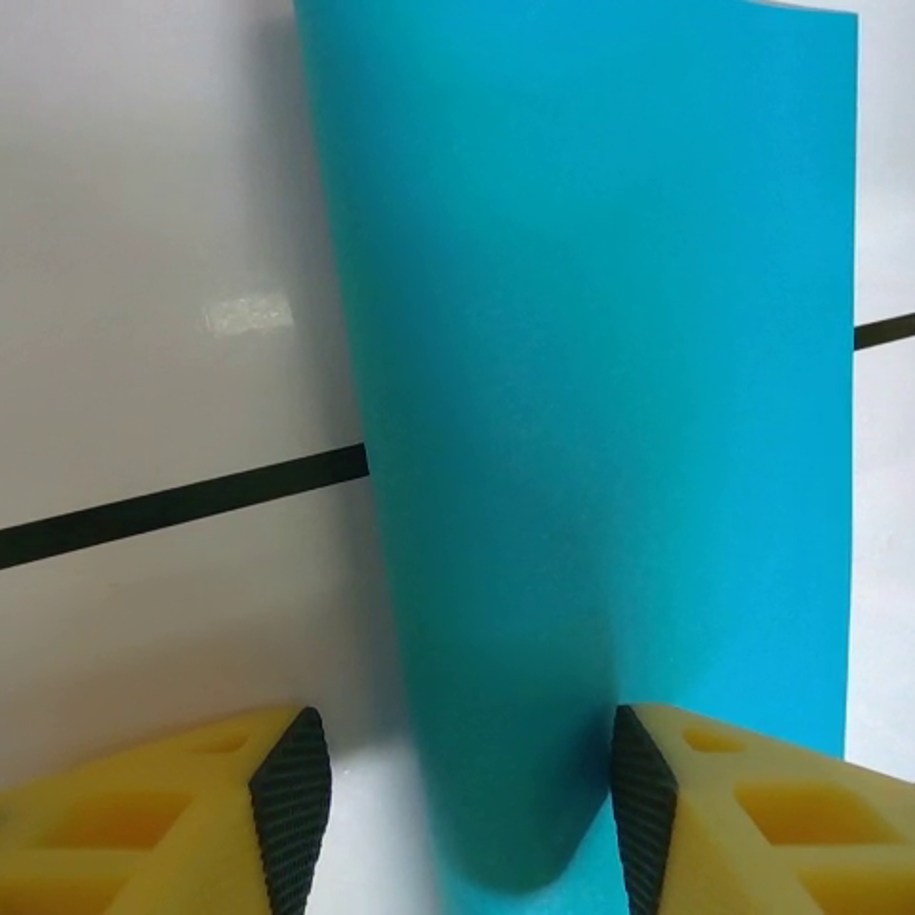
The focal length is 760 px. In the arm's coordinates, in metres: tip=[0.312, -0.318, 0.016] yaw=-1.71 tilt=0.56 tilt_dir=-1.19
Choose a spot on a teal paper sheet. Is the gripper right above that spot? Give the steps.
Teal paper sheet: pixel (591, 199)
Going straight down, the gripper lands at: (465, 736)
Error right in the image ~ 0.017 m
Error up in the image ~ 0.064 m
Image right, in the arm's axes = (cos(yaw), sin(yaw)) = (cos(-1.71), sin(-1.71)) = (-0.139, -0.990)
Image up, in the arm's axes = (-sin(yaw), cos(yaw)) = (0.990, -0.139)
Move = error right * image right + error up * image up = 0.017 * (-0.139, -0.990) + 0.064 * (0.990, -0.139) = (0.061, -0.026) m
Goal = tip + move = (0.312, -0.318) + (0.061, -0.026) = (0.373, -0.344) m
Distance to move = sqrt(0.061**2 + (-0.026)**2) = 0.066 m
Lined up (within 0.02 m)? 0.066 >= 0.02, so no
